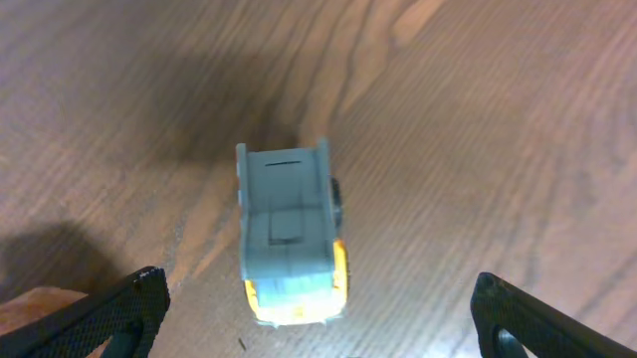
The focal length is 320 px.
Q: Does the yellow truck @ column 294, row 239 lie closer than 2 cm to the tips of the claw?
A: No
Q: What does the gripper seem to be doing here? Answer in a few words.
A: Reaching for a small toy
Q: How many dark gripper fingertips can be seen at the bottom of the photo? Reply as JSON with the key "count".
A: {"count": 2}
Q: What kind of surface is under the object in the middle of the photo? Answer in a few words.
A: A brown wooden surface
